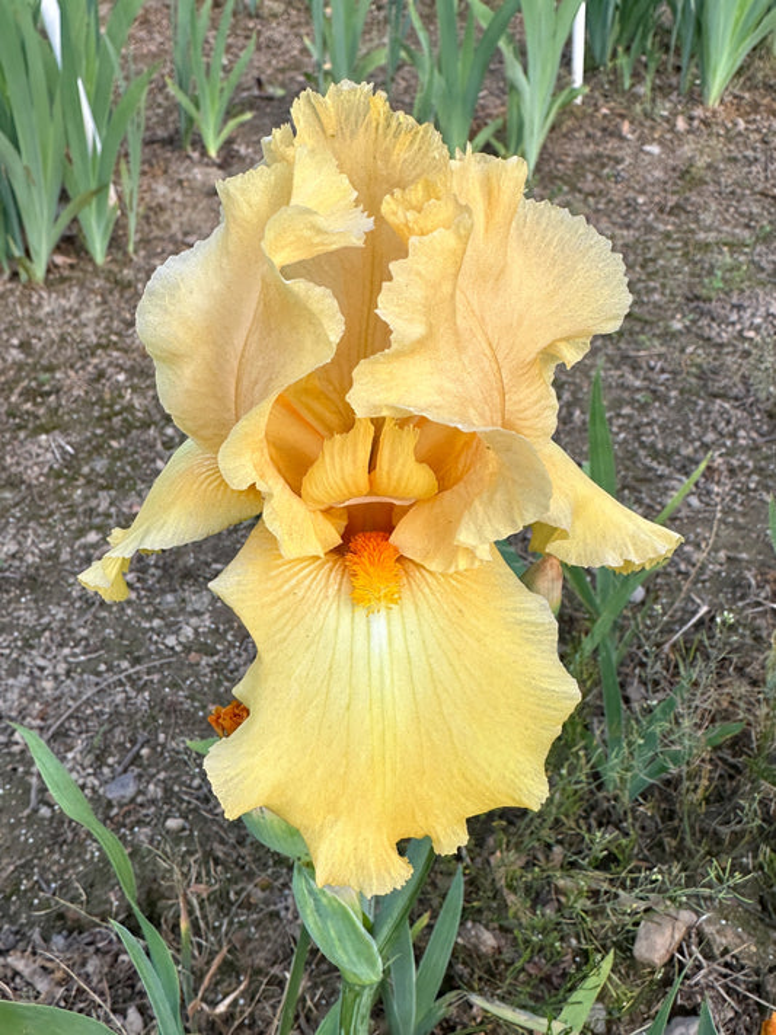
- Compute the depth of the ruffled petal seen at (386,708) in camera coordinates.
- Somewhere near 29.1 cm.
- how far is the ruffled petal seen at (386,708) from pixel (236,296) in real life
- They're about 8.5 cm apart.
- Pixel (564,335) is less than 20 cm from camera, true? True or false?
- False.
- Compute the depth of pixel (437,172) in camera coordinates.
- I'd estimate 29.5 cm.
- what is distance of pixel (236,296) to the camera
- It's roughly 30.0 cm from the lens.
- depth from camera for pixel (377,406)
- That's 28.5 cm.
